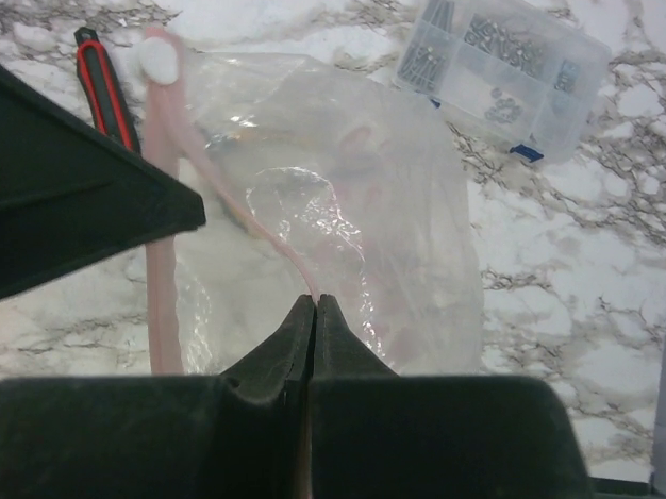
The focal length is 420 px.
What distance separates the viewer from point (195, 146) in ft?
1.39

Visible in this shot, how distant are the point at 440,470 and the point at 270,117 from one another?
43.4 centimetres

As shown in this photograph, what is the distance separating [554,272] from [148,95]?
0.47 metres

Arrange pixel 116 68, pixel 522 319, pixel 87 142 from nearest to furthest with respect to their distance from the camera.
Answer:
pixel 87 142 < pixel 116 68 < pixel 522 319

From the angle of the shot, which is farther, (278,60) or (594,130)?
(594,130)

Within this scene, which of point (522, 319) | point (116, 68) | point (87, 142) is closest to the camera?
point (87, 142)

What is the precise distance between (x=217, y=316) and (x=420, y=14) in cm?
36.4

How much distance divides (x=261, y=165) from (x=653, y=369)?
19.61 inches

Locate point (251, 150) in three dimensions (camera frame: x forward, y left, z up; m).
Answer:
(0.429, 0.083, 0.101)

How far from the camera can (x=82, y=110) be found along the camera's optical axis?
1.329 feet

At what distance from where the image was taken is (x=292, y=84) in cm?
43.2

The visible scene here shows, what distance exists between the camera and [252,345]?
42.0 cm

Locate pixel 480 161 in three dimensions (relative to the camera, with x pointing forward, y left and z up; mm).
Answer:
(453, -160, 96)

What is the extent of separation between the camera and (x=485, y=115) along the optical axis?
41.9 cm

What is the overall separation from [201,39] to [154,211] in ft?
1.14

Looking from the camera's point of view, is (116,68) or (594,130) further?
(594,130)

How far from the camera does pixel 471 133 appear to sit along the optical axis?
1.482 feet

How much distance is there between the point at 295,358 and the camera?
9.0 centimetres

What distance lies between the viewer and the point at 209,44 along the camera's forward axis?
0.42 m

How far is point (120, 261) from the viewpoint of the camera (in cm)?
40.7

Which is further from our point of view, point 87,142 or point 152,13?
point 152,13

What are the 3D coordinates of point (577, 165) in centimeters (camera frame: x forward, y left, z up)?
(46.6, -27.6, 9.5)

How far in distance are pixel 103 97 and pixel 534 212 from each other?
1.497 feet
